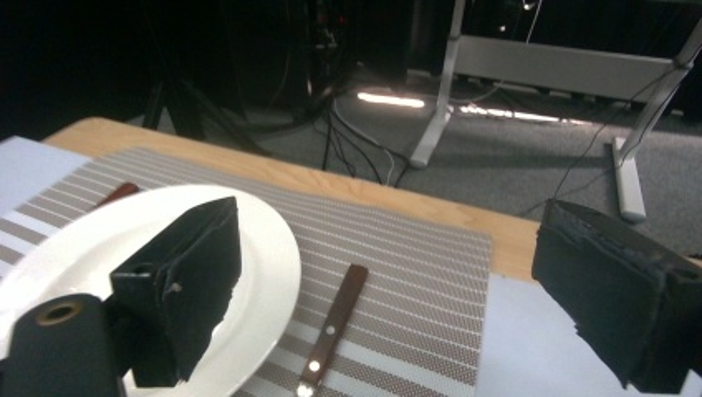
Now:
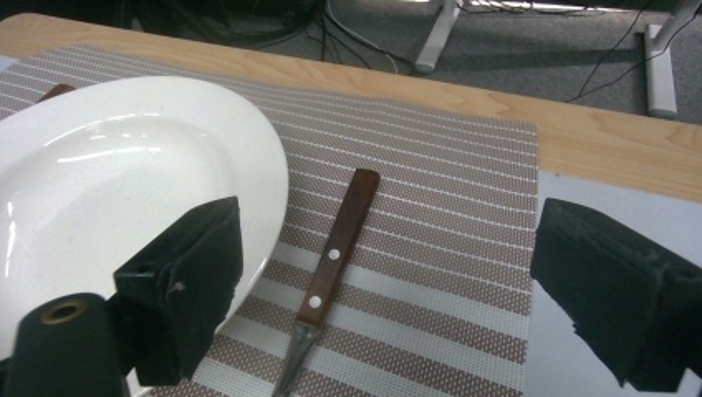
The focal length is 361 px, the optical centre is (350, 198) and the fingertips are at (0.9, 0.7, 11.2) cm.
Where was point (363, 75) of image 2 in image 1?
[360, 186]
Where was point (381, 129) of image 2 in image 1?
[371, 233]
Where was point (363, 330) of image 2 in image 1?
[349, 390]
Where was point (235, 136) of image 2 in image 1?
[262, 234]
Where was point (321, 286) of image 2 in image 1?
[319, 355]
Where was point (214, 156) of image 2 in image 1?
[244, 248]
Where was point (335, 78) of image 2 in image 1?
[338, 187]
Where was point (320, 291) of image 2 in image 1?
[318, 359]
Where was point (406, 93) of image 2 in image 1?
[393, 202]
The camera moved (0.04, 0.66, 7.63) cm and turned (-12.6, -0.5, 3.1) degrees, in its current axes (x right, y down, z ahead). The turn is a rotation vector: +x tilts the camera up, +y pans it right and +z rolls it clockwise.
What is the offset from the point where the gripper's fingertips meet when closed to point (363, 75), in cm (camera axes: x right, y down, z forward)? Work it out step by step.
Match in image 1: (360, 186)
Lens distortion: small
Corrected for the turn = (360, 186) rotated by (12.6, 0.5, -3.1) degrees = (361, 104)
Shift in y = 104 − 75 = 29 px
Pixels from centre = 104 − 198 = -94 px
Depth = (focal length × move down − pixels from centre × move ahead) ÷ shift = (361 × 0.66 − (-94) × 7.63) ÷ 29 = (238.26 − (-717.22)) ÷ 29 = 955.48 ÷ 29 = 32.9 cm
Right of the camera = (x − centre x) × depth ÷ focal length = (363 − 350) × 32.9 ÷ 361 = 1.2 cm
Down from the camera = (y − centre y) × depth ÷ focal length = (75 − 198) × 32.9 ÷ 361 = -11.2 cm
From the fingertips = (right, down, depth) − fingertips = (1.2, -11.2, 32.9) − (0.9, 0.7, 11.2) = (0.3, -11.9, 21.7) cm
If I closed now, would that point be between the fingertips? no
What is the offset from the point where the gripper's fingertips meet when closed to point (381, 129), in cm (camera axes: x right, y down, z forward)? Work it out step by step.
Match in image 1: (371, 233)
Lens distortion: small
Corrected for the turn = (371, 233) rotated by (12.6, 0.5, -3.1) degrees = (374, 152)
Shift in y = 152 − 129 = 23 px
Pixels from centre = 152 − 198 = -46 px
Depth = (focal length × move down − pixels from centre × move ahead) ÷ shift = (361 × 0.66 − (-46) × 7.63) ÷ 23 = (238.26 − (-350.98)) ÷ 23 = 589.24 ÷ 23 = 25.6 cm
Right of the camera = (x − centre x) × depth ÷ focal length = (381 − 350) × 25.6 ÷ 361 = 2.2 cm
Down from the camera = (y − centre y) × depth ÷ focal length = (129 − 198) × 25.6 ÷ 361 = -4.9 cm
From the fingertips = (right, down, depth) − fingertips = (2.2, -4.9, 25.6) − (0.9, 0.7, 11.2) = (1.3, -5.6, 14.4) cm
If I closed now, would that point be between the fingertips? no
